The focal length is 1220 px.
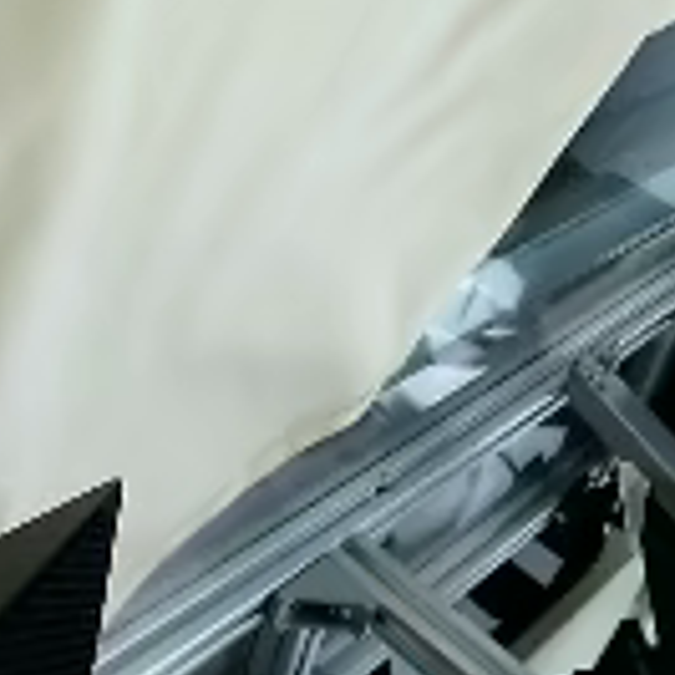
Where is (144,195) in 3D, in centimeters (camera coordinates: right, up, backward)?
(-4.5, 3.3, -28.3)

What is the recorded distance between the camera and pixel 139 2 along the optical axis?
0.25m

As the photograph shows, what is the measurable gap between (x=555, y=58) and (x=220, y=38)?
15.4 cm

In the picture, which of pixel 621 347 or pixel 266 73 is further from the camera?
pixel 621 347

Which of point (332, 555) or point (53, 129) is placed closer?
point (53, 129)

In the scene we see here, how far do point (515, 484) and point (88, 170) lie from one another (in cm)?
46.2

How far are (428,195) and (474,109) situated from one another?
0.03 m

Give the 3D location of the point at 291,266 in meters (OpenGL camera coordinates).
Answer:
(-0.013, 0.020, -0.348)

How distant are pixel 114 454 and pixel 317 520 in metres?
0.15

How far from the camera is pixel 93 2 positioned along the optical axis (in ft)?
0.78

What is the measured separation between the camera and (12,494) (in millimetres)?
314

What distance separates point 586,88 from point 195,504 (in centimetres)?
19.3

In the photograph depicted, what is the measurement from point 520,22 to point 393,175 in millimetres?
59

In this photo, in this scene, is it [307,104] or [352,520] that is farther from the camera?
[352,520]

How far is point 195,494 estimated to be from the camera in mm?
386

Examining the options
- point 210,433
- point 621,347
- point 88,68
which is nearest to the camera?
point 88,68

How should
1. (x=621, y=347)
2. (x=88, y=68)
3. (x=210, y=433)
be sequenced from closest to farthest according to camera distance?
(x=88, y=68), (x=210, y=433), (x=621, y=347)

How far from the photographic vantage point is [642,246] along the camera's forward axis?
63.5 centimetres

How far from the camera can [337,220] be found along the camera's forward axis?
1.155 feet

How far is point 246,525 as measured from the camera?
0.45 meters

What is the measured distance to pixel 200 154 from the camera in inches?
11.39

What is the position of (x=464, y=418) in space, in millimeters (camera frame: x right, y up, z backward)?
(57, -36, -543)

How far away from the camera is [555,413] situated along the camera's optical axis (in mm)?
593
